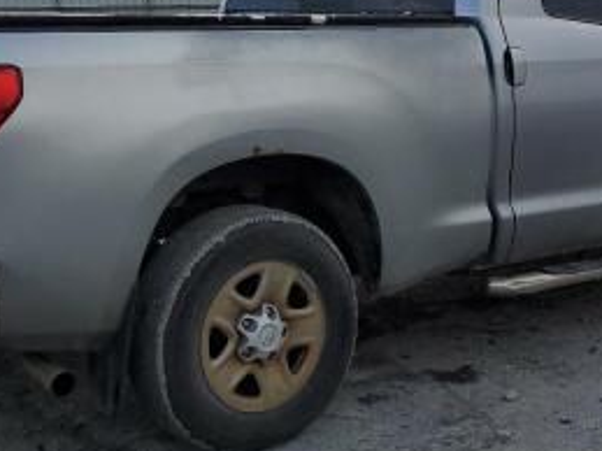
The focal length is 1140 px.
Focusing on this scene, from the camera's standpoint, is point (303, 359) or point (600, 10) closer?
point (303, 359)

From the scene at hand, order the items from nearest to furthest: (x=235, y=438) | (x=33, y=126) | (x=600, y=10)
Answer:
(x=33, y=126)
(x=235, y=438)
(x=600, y=10)

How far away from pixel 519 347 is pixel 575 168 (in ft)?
2.79

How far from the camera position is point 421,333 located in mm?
4998

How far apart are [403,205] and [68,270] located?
1234mm

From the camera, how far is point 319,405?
151 inches

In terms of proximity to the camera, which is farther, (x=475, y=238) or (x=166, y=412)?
(x=475, y=238)

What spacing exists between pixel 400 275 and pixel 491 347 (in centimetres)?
97

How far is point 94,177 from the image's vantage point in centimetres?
320

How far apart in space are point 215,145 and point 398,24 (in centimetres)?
85

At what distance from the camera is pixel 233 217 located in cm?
356

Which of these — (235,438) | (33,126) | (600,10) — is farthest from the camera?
(600,10)

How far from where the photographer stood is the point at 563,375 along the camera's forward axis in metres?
4.45

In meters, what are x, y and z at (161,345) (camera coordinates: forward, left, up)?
(3.42, 0.42, -0.36)

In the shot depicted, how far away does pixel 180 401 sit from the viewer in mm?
3495

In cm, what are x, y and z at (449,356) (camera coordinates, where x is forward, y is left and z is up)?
(470, -61, -54)

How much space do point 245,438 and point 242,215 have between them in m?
0.72

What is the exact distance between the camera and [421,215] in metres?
3.98

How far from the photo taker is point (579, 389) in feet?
14.1

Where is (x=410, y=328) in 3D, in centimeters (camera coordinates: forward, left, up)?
(505, -48, -46)

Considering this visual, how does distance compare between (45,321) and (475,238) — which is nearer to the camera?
(45,321)

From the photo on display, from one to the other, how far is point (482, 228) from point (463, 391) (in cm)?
63

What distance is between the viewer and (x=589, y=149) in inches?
173
